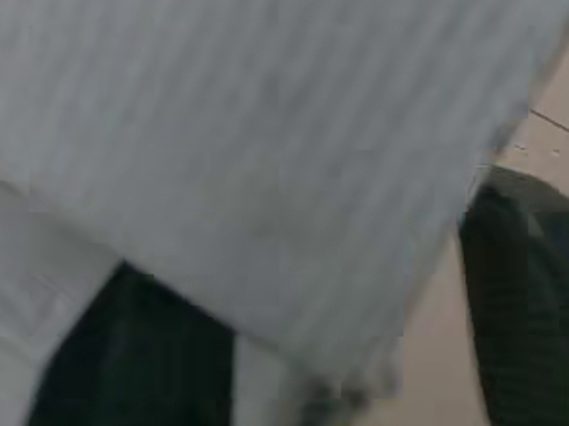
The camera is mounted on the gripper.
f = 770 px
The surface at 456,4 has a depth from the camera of 5.6 cm.
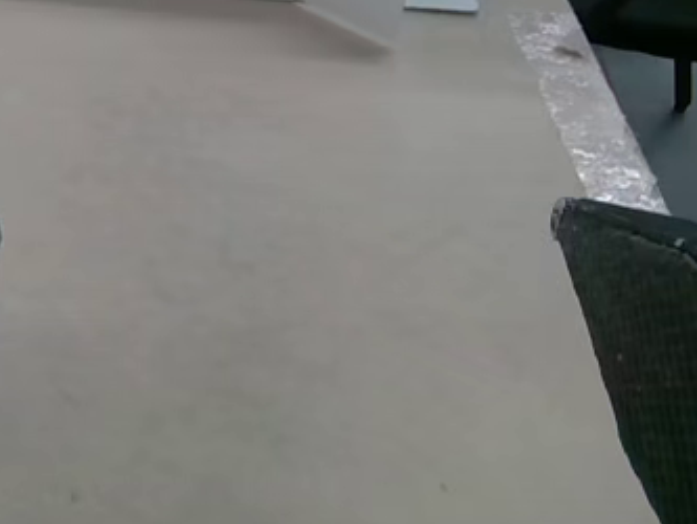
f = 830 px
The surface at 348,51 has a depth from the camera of 34.7 cm.
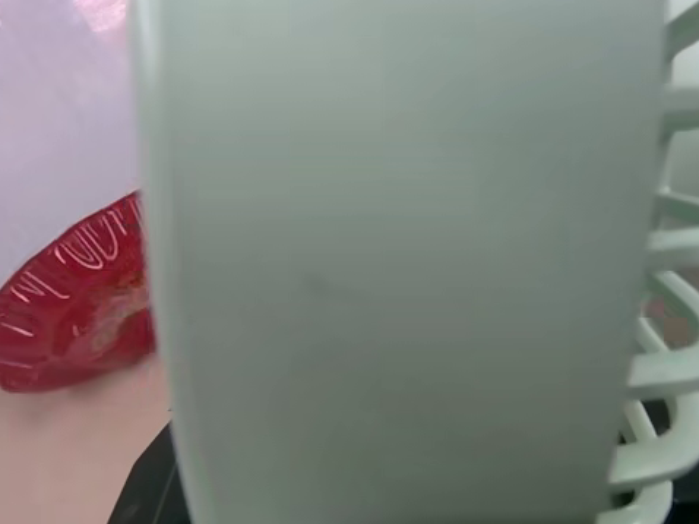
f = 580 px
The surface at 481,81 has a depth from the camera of 4.8 cm.
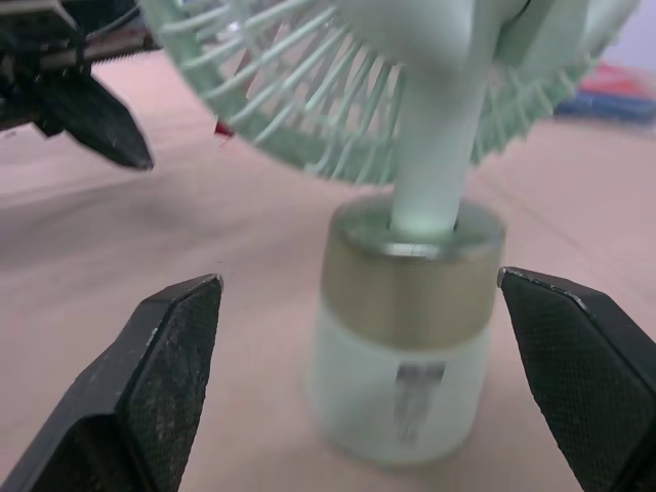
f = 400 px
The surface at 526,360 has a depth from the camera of 8.9 cm.
